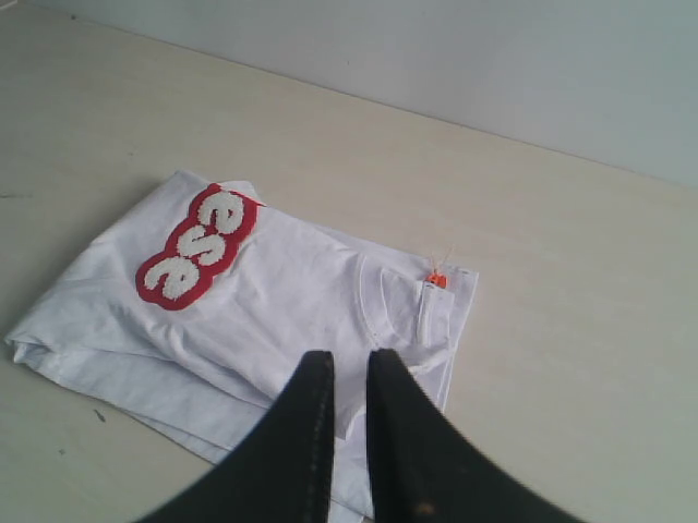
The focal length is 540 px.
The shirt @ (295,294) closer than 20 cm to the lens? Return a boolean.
false
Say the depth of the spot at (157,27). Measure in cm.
Its depth is about 77.2 cm.
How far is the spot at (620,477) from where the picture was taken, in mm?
The depth is 373 mm.
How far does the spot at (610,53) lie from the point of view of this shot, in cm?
About 51.5 cm.
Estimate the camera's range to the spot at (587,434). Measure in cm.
It's about 39.3 cm away.
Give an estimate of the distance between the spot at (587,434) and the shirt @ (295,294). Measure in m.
Just about 0.244 m.
